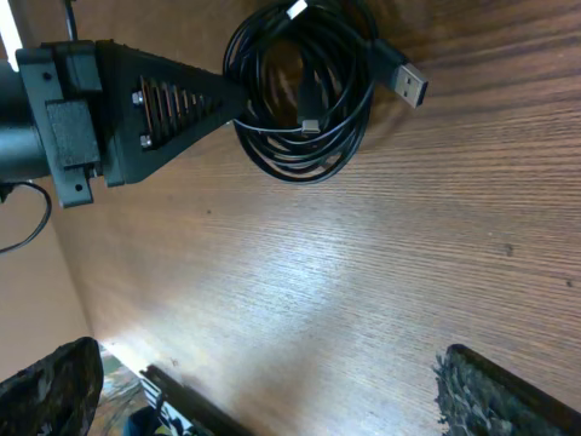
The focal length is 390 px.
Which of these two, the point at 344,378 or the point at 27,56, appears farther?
the point at 344,378

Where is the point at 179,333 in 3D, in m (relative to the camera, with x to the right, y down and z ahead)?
(-0.139, 0.145, 0.486)

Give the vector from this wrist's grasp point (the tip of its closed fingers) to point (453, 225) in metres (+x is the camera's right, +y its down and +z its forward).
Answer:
(0.081, -0.031, 0.093)

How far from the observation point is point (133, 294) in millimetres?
574

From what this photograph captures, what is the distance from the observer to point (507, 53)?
0.151 m

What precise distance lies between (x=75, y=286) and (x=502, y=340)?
902mm

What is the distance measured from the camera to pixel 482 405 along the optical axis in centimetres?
7.9

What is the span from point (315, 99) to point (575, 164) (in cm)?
11.3

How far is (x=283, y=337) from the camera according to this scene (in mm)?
321

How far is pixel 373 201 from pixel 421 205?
0.028 metres

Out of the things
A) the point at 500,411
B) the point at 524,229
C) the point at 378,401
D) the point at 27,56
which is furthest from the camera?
the point at 378,401

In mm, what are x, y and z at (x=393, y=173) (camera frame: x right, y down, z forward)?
(53, -23, 202)

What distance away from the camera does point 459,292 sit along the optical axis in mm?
197

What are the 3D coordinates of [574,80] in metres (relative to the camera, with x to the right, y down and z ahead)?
(0.099, -0.048, 0.140)

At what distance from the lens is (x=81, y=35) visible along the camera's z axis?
426 mm

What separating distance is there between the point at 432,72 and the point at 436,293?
0.109m

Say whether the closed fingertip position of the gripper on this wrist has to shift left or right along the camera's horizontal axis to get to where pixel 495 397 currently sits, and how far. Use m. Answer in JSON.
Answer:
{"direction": "right", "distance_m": 0.042}

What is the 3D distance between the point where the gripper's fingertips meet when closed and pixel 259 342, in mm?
268

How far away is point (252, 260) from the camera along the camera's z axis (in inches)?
12.60

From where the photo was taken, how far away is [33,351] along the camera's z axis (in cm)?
83.6

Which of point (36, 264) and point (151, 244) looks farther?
point (36, 264)

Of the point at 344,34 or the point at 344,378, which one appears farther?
the point at 344,378

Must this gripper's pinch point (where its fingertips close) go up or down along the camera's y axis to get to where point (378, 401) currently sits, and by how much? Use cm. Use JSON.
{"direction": "down", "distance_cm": 8.8}

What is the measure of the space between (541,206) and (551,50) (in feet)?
0.191

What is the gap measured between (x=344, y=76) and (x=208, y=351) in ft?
1.159

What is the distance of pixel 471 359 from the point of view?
8.4cm

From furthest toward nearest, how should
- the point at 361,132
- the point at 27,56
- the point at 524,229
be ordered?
the point at 361,132, the point at 524,229, the point at 27,56
